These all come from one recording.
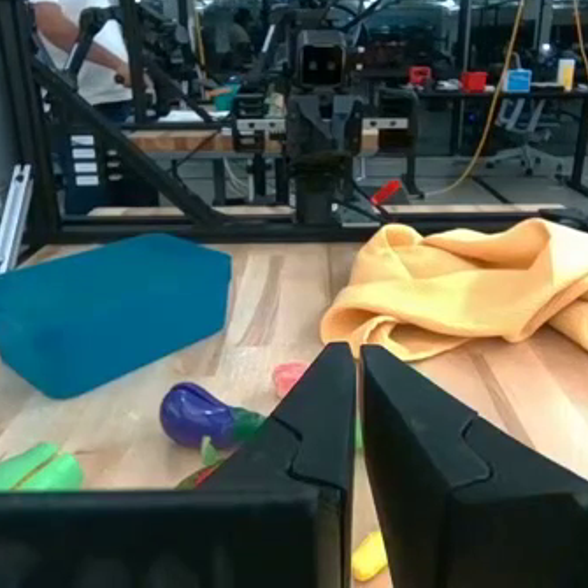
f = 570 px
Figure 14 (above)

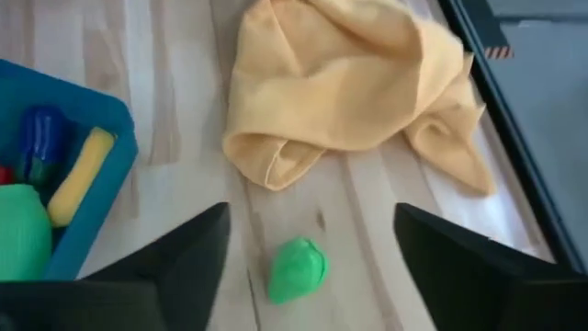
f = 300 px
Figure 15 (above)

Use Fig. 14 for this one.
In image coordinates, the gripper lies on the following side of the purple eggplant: right.
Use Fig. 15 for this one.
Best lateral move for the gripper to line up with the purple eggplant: left.
